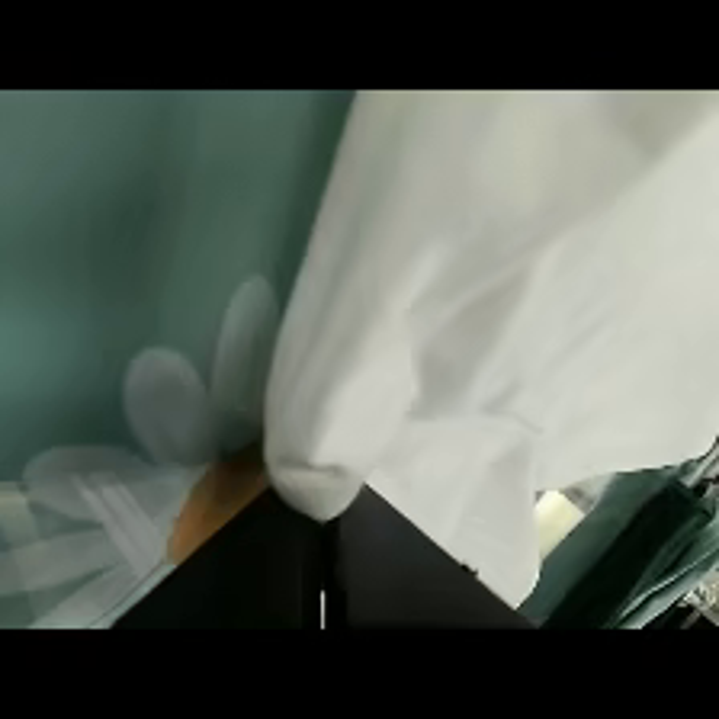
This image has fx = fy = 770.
- Compare the depth of the surface at (117, 174) and the surface at (361, 110). Which is farther?
Options: the surface at (117, 174) | the surface at (361, 110)
- the surface at (361, 110)
- Is the surface at (187, 229) in excess of 3 inches from the lens?
Options: No | Yes
- Yes
- How far back from the lens is the surface at (30, 280)?
Options: 2 inches | 1 inch | 4 inches
- 4 inches
- What's the depth to the surface at (162, 235)?
Options: 3 inches | 5 inches | 2 inches | 1 inch
- 5 inches
- What's the z-distance of the surface at (223, 126) from the camera? Round it.
- 4 inches.
- How far are the surface at (361, 110) and the surface at (30, 280) from each other? Round it.
- 2 inches.
- I want to know how far the surface at (65, 284) is from the camera.
Options: 7 inches | 4 inches
- 4 inches
